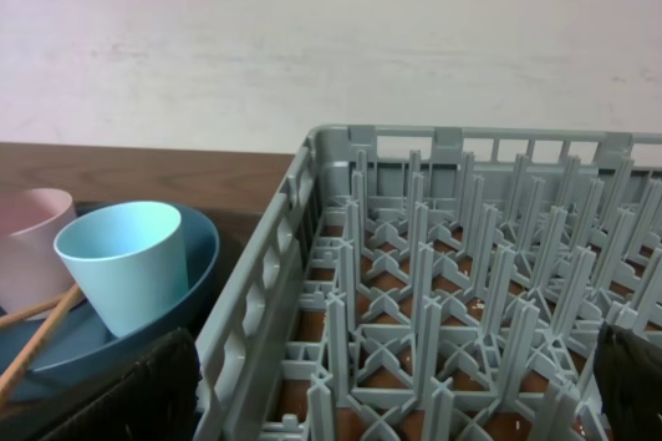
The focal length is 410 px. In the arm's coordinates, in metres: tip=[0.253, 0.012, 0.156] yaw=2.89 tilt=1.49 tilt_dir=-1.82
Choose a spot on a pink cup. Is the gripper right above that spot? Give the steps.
Pink cup: at (32, 212)
Going straight down, the gripper lands: below the image
Offset right in the image ≈ -0.275 m
Offset up in the image ≈ 0.202 m
Image right, in the arm's axes = (cos(yaw), sin(yaw)) = (cos(2.89), sin(2.89)) = (-0.969, 0.249)
Image up, in the arm's axes = (-sin(yaw), cos(yaw)) = (-0.249, -0.969)
Move = offset right × image right + offset up × image up = -0.275 × (-0.969, 0.249) + 0.202 × (-0.249, -0.969) = (0.216, -0.264) m
Goal = tip + move = (0.253, 0.012) + (0.216, -0.264) = (0.469, -0.252) m
Length of the move = √(0.216² + (-0.264)²) = 0.341 m
Lined up (within 0.02 m)? 0.341 ≥ 0.02, so no
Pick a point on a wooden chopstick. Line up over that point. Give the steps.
Wooden chopstick: at (13, 374)
Going straight down, the gripper lands: below the image
Offset right in the image ≈ -0.198 m
Offset up in the image ≈ 0.075 m
Image right, in the arm's axes = (cos(yaw), sin(yaw)) = (cos(2.89), sin(2.89)) = (-0.969, 0.249)
Image up, in the arm's axes = (-sin(yaw), cos(yaw)) = (-0.249, -0.969)
Move = offset right × image right + offset up × image up = -0.198 × (-0.969, 0.249) + 0.075 × (-0.249, -0.969) = (0.173, -0.122) m
Goal = tip + move = (0.253, 0.012) + (0.173, -0.122) = (0.426, -0.110) m
Length of the move = √(0.173² + (-0.122)²) = 0.212 m
Already lined up (within 0.02 m)? 0.212 ≥ 0.02, so no
